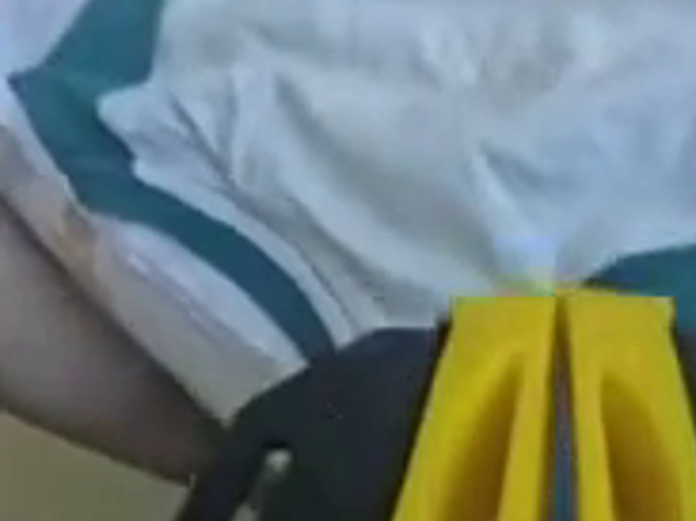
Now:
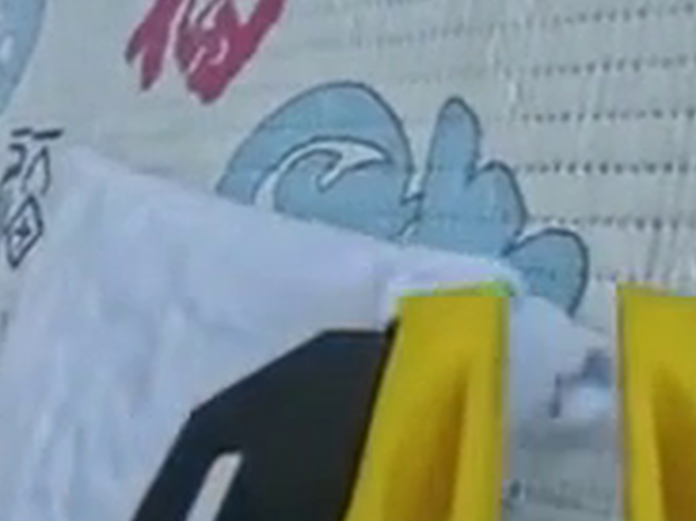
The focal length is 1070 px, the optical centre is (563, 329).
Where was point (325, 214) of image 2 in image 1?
out of view
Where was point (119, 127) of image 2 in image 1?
out of view
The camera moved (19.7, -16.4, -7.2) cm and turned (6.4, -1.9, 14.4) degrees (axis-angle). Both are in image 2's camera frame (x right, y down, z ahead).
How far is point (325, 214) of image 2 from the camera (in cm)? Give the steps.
Same point in image 1: out of view, so can't triangulate
Estimated depth ~ 28.7 cm
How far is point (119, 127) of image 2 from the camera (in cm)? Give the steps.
Same point in image 1: out of view, so can't triangulate
Estimated depth ~ 36.6 cm
